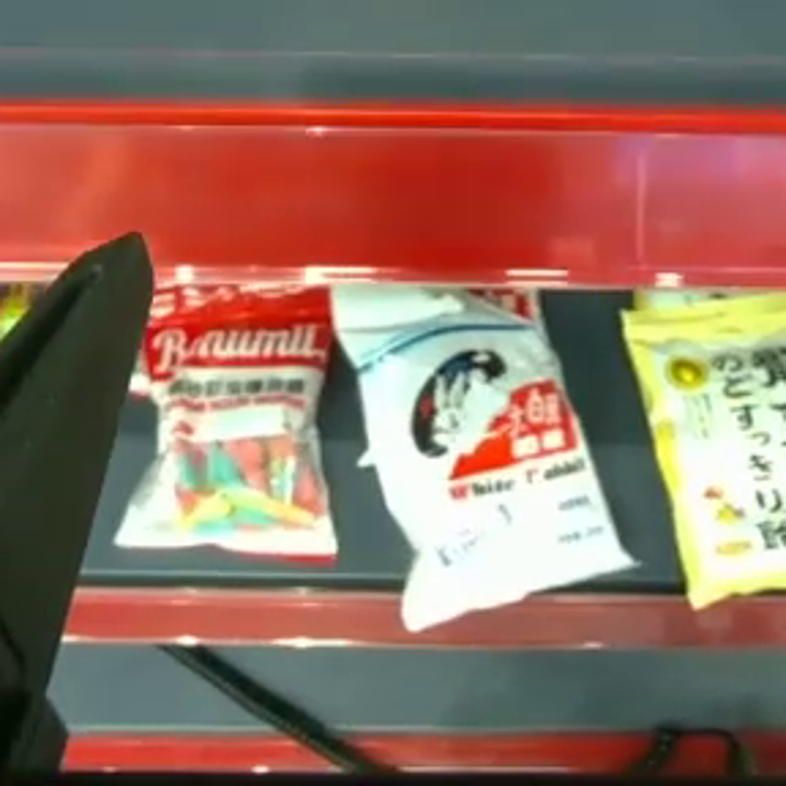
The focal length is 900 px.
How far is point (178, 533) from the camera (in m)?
0.52
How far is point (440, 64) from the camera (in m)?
0.17
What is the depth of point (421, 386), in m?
0.52
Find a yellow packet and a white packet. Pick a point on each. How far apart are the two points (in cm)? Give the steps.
Yellow packet: pixel (779, 514), depth ~ 52.3 cm
White packet: pixel (481, 462), depth ~ 51.5 cm
Gap in the image plane ~ 17.7 cm
Depth gap = 52.3 - 51.5 = 0.8 cm
Straight-line distance = sqrt(gap in the image plane**2 + depth gap**2) = sqrt(17.7**2 + 0.8**2) = 17.7 cm
